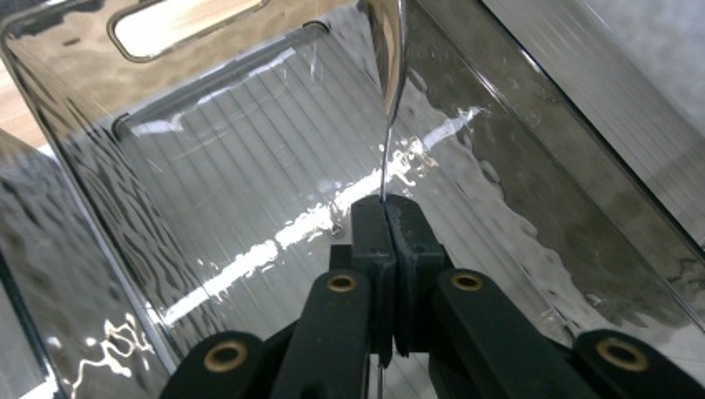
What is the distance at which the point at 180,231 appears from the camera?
197mm

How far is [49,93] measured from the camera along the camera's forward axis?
0.15m

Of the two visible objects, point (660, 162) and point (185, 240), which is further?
point (660, 162)

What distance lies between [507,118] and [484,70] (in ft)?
0.09

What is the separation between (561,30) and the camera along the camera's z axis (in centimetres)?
26.3

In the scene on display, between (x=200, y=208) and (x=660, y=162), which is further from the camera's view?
(x=660, y=162)

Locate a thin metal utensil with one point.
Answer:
(391, 100)

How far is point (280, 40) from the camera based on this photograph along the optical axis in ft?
0.78

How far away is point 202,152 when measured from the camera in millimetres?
212

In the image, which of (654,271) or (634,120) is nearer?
(654,271)

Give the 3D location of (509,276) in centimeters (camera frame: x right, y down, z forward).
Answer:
(9.0, 4.4, 20.5)

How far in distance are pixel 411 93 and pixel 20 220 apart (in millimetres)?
202

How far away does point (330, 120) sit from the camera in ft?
0.73

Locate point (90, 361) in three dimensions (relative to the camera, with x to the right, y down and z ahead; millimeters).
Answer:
(-89, 55, 121)

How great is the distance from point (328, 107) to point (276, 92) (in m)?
0.03

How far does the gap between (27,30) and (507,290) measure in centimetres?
25.6

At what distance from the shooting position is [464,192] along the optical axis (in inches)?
8.56

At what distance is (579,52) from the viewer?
25.9 cm
